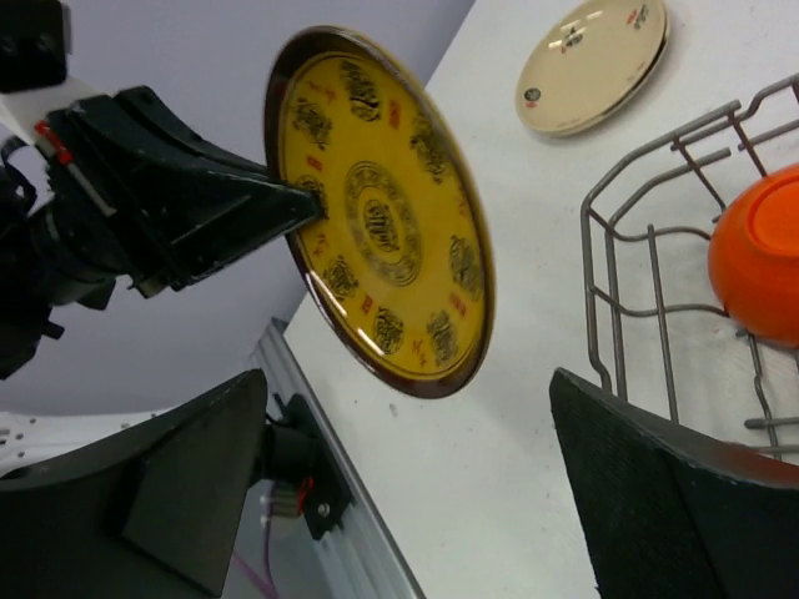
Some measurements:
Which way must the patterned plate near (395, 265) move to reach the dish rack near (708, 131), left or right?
right
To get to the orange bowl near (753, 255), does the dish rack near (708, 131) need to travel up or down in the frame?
down
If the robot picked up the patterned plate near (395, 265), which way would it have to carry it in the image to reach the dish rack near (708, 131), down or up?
up
